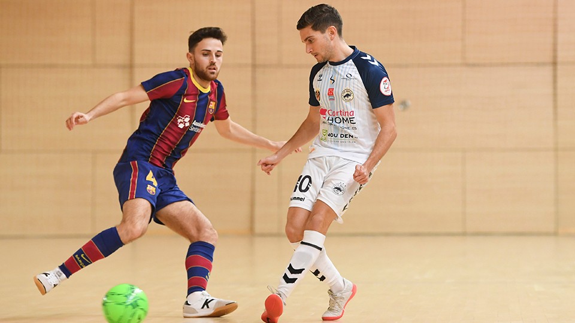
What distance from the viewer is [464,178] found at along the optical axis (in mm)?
22344

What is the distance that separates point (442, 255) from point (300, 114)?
6.21 meters

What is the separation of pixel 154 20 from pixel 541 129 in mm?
6196

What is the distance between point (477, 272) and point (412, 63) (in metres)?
9.17

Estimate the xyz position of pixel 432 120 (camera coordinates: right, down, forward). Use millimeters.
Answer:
(2221, -630, 22437)

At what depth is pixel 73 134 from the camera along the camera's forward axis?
22.8m

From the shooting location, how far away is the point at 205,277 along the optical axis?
9.38 metres

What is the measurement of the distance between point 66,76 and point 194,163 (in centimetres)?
242

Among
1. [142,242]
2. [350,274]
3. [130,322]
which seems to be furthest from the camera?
[142,242]

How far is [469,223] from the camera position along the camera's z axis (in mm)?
22281

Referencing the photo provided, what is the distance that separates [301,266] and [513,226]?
14.2 meters

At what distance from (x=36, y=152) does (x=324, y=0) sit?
16.7 ft

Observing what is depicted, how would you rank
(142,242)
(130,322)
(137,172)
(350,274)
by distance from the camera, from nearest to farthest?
1. (130,322)
2. (137,172)
3. (350,274)
4. (142,242)

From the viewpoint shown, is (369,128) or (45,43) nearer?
(369,128)

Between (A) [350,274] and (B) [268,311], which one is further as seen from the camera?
(A) [350,274]

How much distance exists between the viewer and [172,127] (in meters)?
9.85

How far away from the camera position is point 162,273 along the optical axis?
539 inches

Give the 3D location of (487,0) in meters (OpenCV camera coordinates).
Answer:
(3.07, -2.47, 22.36)

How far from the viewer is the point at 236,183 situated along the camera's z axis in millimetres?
22766

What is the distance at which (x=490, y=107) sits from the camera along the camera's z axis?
22328 mm

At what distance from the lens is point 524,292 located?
1100 centimetres

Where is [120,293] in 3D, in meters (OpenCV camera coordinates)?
(-0.91, 0.72, 7.97)

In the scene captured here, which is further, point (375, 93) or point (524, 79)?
point (524, 79)
